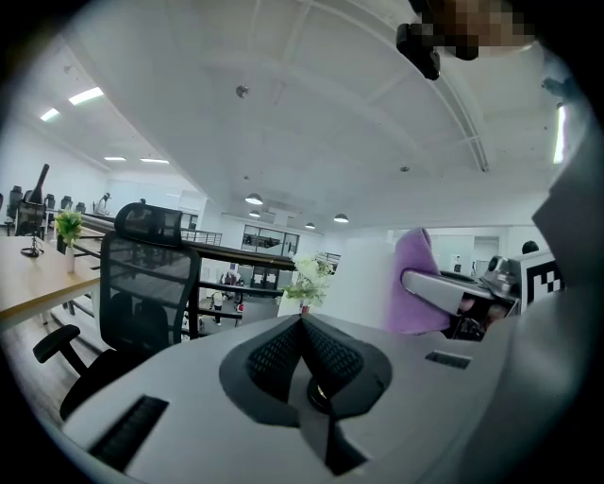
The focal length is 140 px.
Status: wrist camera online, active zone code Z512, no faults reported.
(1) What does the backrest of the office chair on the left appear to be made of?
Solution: Black mesh fabric
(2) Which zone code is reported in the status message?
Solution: Zone code Z512
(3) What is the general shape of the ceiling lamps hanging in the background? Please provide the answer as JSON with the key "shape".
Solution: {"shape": "dome"}
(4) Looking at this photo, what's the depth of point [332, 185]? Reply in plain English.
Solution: Point [332, 185] sits about 4.47 m away.
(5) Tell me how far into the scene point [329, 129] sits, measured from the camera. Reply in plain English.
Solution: That's 2.46 m.
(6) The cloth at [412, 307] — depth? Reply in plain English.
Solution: 0.14 m or so.
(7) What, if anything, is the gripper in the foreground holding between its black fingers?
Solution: The gripper in the foreground does not appear to be holding anything.
